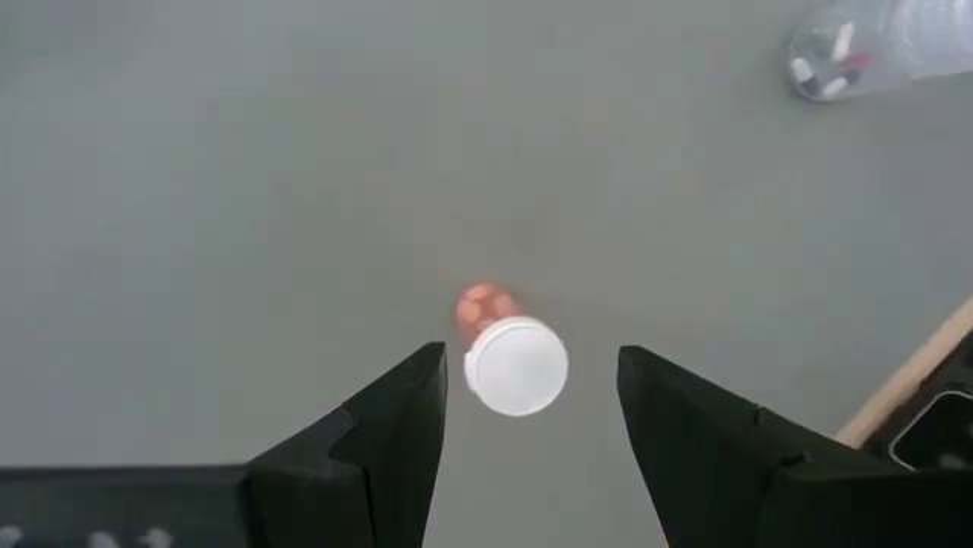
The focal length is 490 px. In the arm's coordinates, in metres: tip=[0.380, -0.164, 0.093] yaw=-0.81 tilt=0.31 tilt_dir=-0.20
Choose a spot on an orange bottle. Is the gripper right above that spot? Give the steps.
Orange bottle: pixel (511, 355)
Going straight down, the gripper lands at: (508, 337)
Offset right in the image ≈ 0.001 m
Offset up in the image ≈ -0.005 m
Image right, in the arm's axes = (cos(yaw), sin(yaw)) = (cos(-0.81), sin(-0.81)) = (0.689, -0.724)
Image up, in the arm's axes = (-sin(yaw), cos(yaw)) = (0.724, 0.689)
Move = offset right × image right + offset up × image up = 0.001 × (0.689, -0.724) + (-0.005) × (0.724, 0.689) = (-0.003, -0.004) m
Goal = tip + move = (0.380, -0.164) + (-0.003, -0.004) = (0.377, -0.168) m
Length of the move = √((-0.003)² + (-0.004)²) = 0.005 m
Lined up (within 0.02 m)? 0.005 < 0.02, so yes
